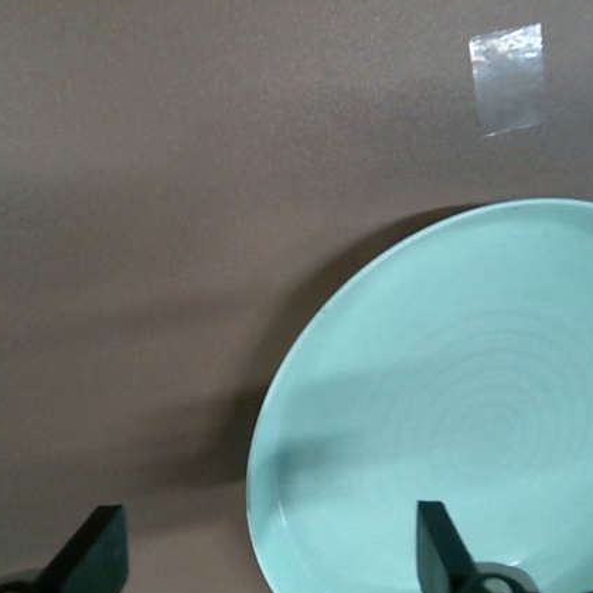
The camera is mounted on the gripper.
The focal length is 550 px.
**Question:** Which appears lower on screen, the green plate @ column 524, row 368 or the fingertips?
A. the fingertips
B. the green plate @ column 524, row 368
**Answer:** A.

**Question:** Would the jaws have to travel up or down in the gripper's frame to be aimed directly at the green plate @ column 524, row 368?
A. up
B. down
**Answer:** A.

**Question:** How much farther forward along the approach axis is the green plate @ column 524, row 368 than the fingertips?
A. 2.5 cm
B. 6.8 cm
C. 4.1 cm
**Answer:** C.

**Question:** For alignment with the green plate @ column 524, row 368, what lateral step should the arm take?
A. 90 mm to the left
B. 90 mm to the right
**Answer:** B.

